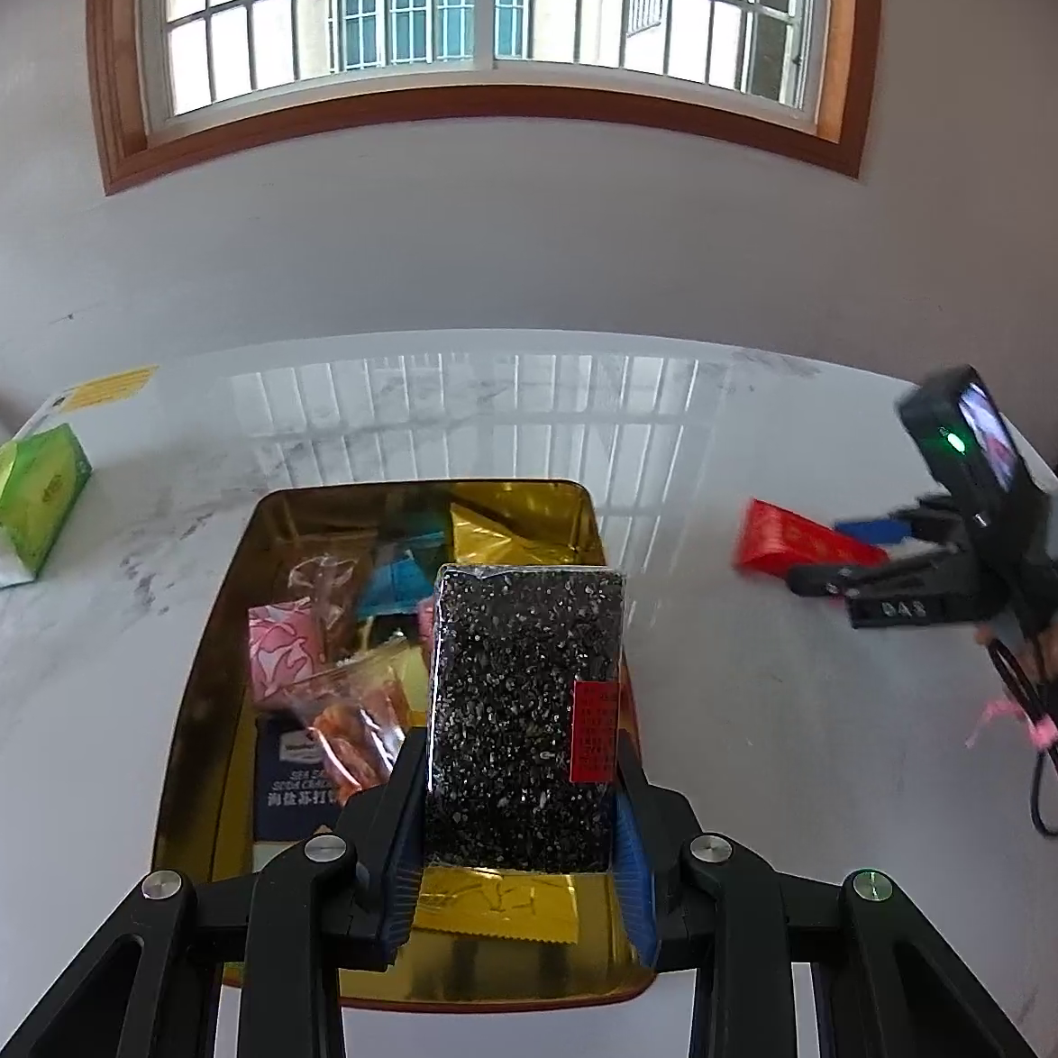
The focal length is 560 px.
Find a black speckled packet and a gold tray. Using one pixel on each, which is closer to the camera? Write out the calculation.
Black speckled packet: pixel (519, 633), depth ≈ 9.6 cm
Gold tray: pixel (204, 824), depth ≈ 18.9 cm
Depths: 9.6 < 18.9
Closer: black speckled packet
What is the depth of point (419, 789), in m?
0.091
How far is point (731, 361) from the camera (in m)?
0.496
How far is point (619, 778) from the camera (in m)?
0.093
